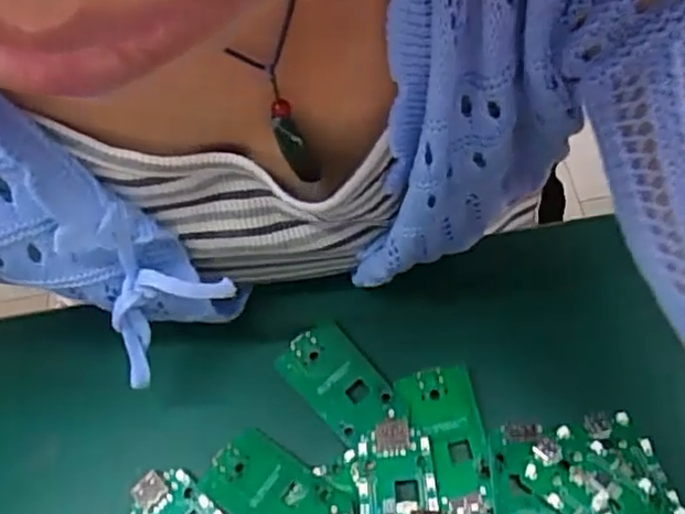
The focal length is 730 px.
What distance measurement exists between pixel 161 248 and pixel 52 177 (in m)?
0.056

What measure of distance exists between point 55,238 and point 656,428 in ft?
0.773

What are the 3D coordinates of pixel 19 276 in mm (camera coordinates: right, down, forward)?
(-111, 7, 256)

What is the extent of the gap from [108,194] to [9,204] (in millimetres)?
31

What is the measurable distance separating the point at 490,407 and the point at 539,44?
0.158 metres

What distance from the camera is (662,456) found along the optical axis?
27.7 centimetres

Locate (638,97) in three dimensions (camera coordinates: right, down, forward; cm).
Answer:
(7.0, -3.8, 17.0)

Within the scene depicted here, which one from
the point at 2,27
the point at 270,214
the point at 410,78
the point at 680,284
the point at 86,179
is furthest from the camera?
the point at 270,214

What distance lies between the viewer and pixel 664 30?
15.9cm

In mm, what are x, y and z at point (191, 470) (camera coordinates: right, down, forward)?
(-61, 87, 298)

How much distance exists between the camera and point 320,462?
0.967 feet

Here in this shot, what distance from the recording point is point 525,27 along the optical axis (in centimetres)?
19.2

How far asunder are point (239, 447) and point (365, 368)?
61mm

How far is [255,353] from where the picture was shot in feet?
1.055

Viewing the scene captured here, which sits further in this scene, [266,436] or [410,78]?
[266,436]

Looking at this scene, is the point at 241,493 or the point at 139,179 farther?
the point at 241,493

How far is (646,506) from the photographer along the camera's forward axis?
10.37 inches

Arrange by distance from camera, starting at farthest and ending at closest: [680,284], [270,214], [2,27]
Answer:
[270,214], [680,284], [2,27]

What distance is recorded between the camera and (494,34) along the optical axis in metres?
0.197

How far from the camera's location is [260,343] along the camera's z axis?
324mm

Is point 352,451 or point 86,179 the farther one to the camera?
point 352,451

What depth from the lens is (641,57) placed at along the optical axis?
0.542 feet
